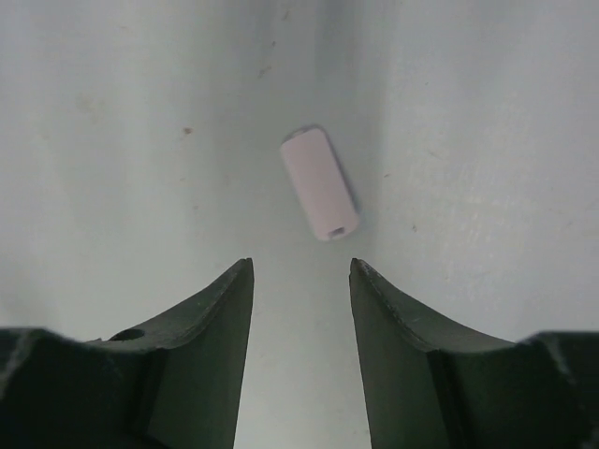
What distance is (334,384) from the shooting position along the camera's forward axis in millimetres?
251

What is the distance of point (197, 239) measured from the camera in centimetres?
23.9

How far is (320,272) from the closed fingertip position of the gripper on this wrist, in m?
0.080

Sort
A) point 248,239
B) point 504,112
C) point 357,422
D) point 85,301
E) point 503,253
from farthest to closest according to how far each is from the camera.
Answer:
point 85,301, point 357,422, point 248,239, point 503,253, point 504,112

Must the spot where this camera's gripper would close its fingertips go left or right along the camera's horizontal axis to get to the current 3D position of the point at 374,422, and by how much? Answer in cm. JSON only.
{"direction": "right", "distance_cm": 2.1}

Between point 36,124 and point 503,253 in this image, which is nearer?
point 503,253

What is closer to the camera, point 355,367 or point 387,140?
point 387,140

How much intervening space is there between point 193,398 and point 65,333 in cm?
28.4

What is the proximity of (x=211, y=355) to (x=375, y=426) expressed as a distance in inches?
2.00

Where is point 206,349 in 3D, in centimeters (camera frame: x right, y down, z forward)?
(-2.1, 2.7, 8.1)

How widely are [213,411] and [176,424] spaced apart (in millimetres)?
21

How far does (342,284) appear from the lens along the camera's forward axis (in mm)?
227

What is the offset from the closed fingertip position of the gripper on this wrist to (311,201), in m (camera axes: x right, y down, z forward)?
(0.006, -0.032, 0.065)

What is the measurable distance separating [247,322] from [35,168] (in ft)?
0.703

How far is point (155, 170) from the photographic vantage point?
0.757ft

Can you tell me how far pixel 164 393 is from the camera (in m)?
0.058

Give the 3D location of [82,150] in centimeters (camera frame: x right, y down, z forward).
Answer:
(-14.5, -5.0, 23.8)

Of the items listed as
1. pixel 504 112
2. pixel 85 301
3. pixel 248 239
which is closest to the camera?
pixel 504 112

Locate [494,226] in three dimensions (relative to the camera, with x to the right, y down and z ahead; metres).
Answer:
(0.103, 0.000, 0.197)

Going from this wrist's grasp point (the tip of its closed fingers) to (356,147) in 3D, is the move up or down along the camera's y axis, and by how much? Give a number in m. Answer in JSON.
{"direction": "up", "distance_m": 0.060}

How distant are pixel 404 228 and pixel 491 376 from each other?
168 mm

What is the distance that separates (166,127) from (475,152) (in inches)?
6.96

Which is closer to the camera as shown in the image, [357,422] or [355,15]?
[355,15]

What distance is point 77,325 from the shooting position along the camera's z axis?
28.7 cm

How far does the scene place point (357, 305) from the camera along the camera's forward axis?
130mm

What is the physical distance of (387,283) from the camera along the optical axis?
0.115 m

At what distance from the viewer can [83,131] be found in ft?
0.766
